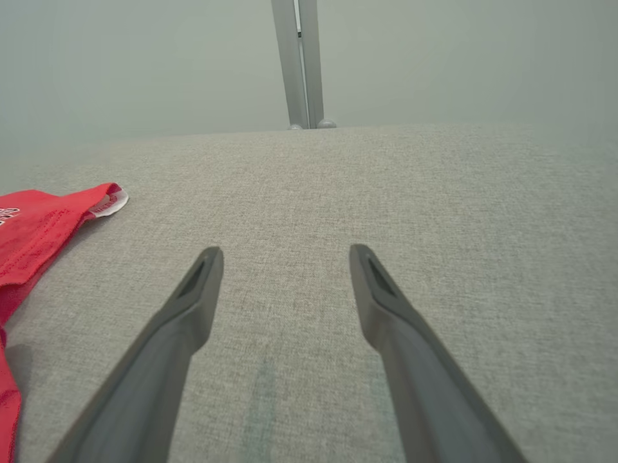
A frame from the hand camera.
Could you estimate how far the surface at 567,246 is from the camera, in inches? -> 7.0 inches
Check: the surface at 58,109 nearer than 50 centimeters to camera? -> no
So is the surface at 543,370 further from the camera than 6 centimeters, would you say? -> yes
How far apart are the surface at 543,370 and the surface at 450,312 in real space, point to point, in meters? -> 0.039 meters
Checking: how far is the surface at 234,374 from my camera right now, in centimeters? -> 14.0 centimeters
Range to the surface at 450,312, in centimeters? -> 15.5 centimeters
